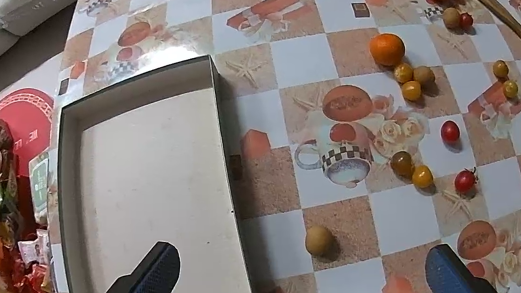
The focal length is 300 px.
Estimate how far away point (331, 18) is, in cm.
33.2
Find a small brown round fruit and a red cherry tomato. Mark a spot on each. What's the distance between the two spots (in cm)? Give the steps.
Small brown round fruit: at (320, 239), depth ≈ 25.3 cm
Red cherry tomato: at (451, 133), depth ≈ 27.7 cm
Difference in the image plane ≈ 16.9 cm
Depth difference = 27.7 − 25.3 = 2.4 cm
Straight-line distance = √(difference in the image plane² + depth difference²) = √(16.9² + 2.4²) = 17.1 cm
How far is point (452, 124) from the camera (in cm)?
27.9
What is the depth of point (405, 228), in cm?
27.4
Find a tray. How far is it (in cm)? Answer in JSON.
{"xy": [142, 157], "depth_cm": 29.1}
